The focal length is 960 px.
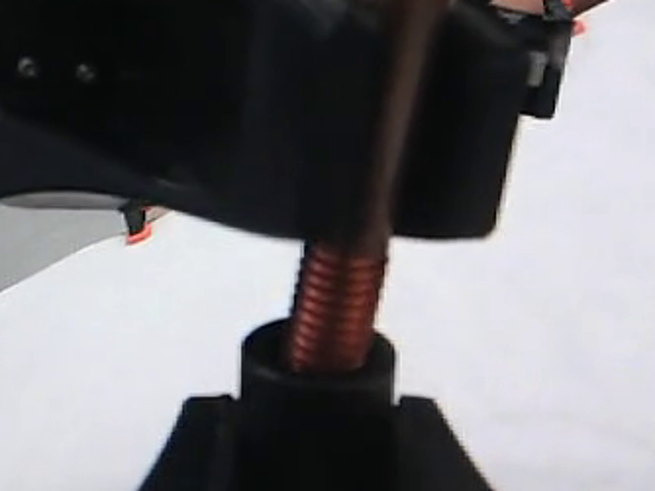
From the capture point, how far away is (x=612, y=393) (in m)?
0.381

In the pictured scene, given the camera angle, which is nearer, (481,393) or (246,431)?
(246,431)

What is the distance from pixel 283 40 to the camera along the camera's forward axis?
0.098 m

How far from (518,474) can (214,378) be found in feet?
0.586

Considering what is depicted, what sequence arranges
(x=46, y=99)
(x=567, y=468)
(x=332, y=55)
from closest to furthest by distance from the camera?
(x=332, y=55), (x=46, y=99), (x=567, y=468)

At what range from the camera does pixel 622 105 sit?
1.847ft

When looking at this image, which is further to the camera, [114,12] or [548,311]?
[548,311]

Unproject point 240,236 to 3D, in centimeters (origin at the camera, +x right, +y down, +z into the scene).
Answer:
(-5.5, -0.6, 60.6)

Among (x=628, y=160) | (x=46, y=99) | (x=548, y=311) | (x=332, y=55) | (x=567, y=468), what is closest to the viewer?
(x=332, y=55)

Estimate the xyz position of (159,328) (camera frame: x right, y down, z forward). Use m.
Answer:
(-0.096, 0.048, 0.549)

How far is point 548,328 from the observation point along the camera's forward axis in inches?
16.75

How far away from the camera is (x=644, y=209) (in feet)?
1.548

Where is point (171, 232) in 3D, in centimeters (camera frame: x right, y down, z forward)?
(-10.6, -0.9, 64.8)

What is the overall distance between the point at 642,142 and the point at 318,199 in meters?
0.458

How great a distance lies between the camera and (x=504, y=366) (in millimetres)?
416

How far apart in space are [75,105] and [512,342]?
0.327 m

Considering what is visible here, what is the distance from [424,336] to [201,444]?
35.4 cm

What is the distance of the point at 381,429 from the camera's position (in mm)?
106

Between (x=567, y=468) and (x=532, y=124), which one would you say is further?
(x=532, y=124)

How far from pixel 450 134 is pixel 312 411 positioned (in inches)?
1.28

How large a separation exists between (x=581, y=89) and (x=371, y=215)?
53.0 centimetres

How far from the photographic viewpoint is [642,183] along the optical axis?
19.34 inches

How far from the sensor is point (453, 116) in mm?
100
